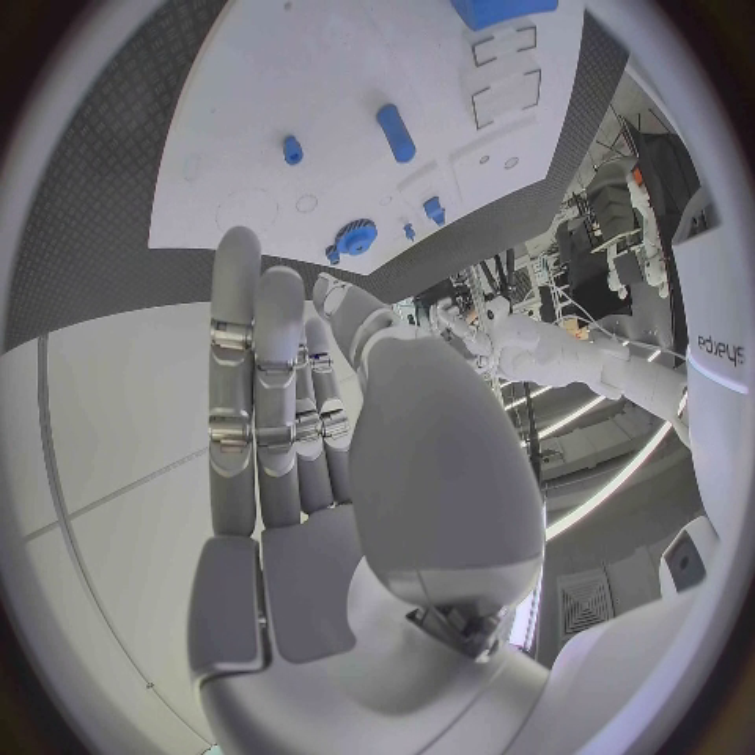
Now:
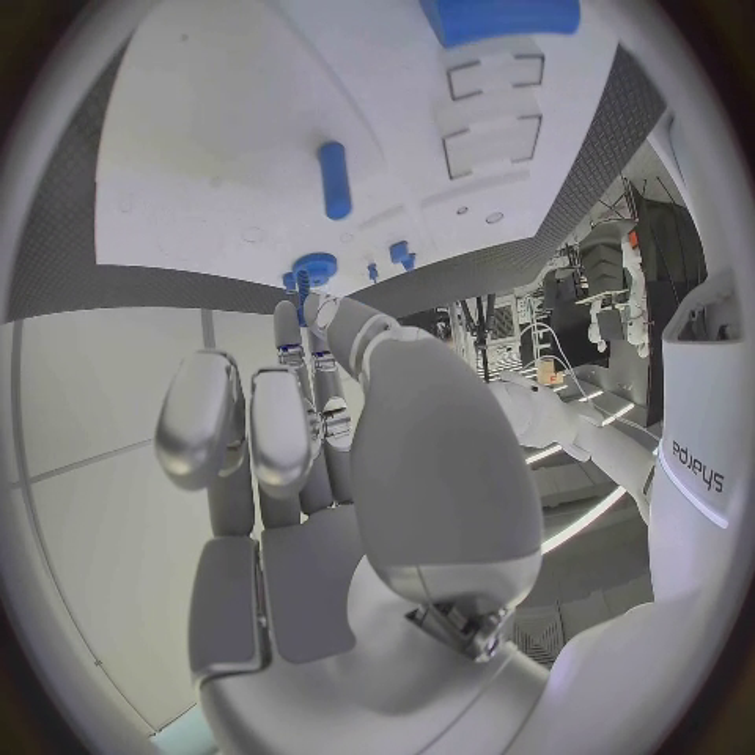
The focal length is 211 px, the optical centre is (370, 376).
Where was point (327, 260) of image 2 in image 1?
[368, 226]
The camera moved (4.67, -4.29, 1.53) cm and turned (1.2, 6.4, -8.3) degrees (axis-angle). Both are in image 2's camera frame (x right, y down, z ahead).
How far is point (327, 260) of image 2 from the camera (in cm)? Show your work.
In image 1: (368, 226)
Lens distortion: too large to triangulate
Depth ≈ 24.6 cm
